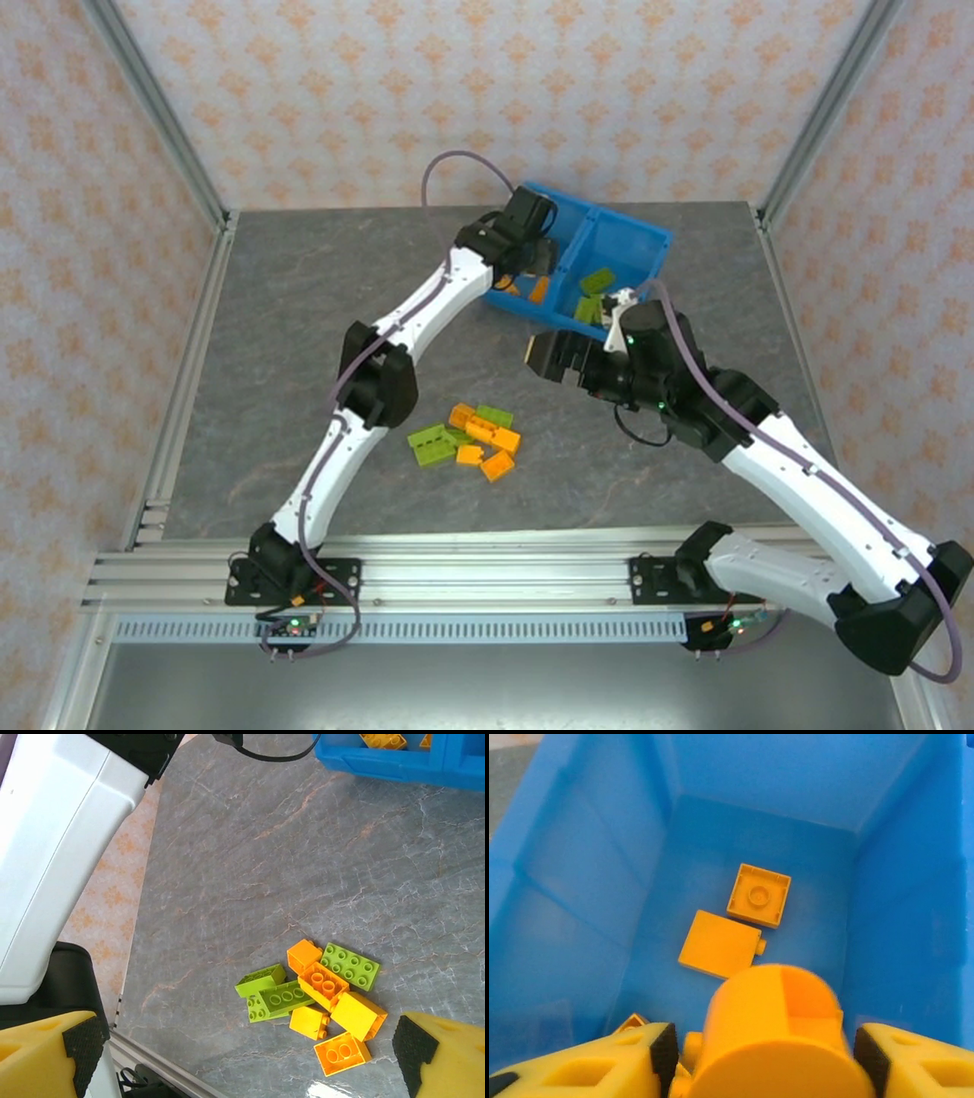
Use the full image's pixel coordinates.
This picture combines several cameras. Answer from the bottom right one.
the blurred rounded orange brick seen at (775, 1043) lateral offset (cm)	right: 0.2
